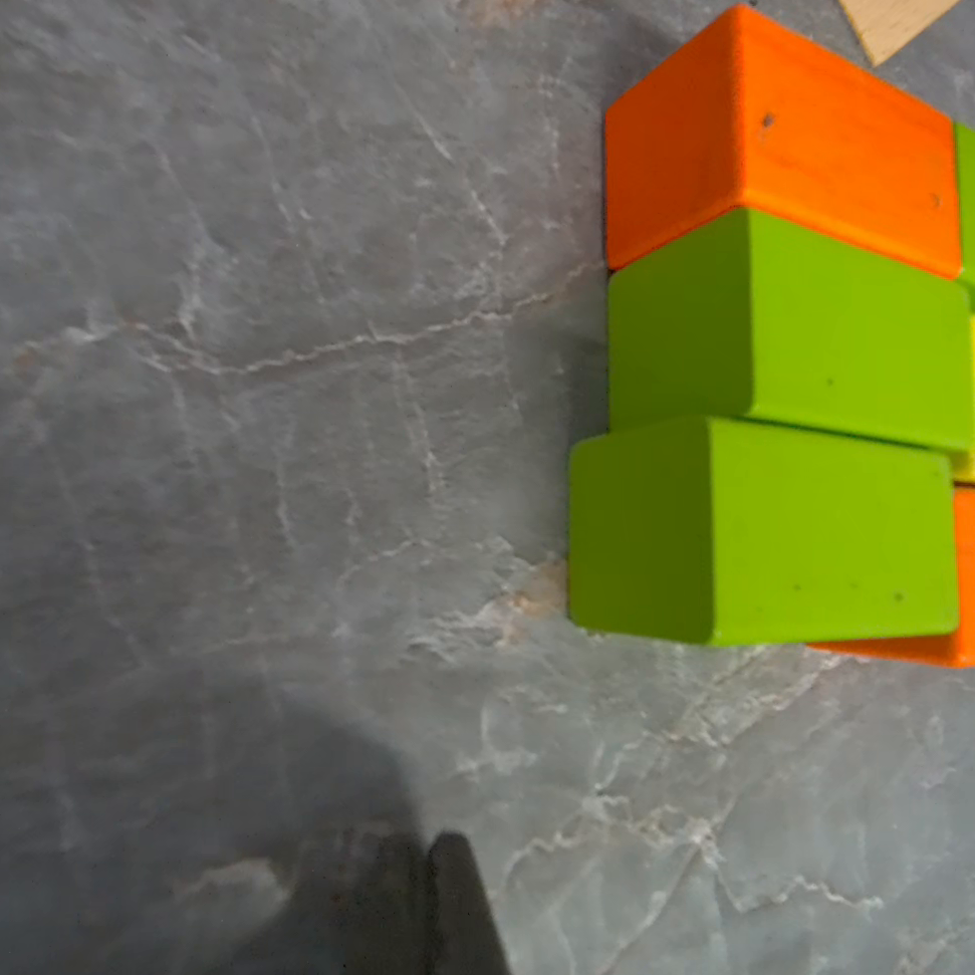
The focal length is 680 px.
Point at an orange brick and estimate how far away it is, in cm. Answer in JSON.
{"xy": [759, 123], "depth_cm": 10.1}
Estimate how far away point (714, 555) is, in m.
0.09
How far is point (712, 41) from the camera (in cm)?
10.5
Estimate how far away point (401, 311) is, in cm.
10.6
